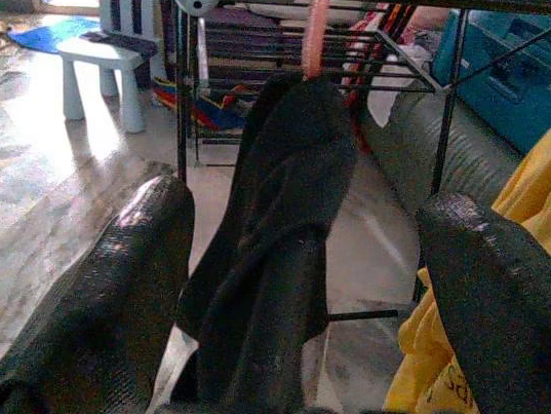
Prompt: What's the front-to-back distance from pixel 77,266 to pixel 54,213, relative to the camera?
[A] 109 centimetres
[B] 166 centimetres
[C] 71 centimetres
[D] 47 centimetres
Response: A

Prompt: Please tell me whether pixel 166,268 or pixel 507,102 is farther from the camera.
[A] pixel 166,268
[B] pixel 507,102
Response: B

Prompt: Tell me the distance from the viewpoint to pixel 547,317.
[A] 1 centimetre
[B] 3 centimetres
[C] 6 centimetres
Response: C

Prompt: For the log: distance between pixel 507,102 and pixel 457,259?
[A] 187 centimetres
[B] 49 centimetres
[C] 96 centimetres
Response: C

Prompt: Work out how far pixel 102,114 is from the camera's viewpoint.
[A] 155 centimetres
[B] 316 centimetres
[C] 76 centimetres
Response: A

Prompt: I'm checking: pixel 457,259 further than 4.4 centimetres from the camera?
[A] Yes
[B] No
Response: A

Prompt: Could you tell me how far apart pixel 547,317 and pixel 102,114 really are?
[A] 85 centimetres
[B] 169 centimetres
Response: B

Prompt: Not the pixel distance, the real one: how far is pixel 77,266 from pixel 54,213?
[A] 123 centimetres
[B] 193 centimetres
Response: A

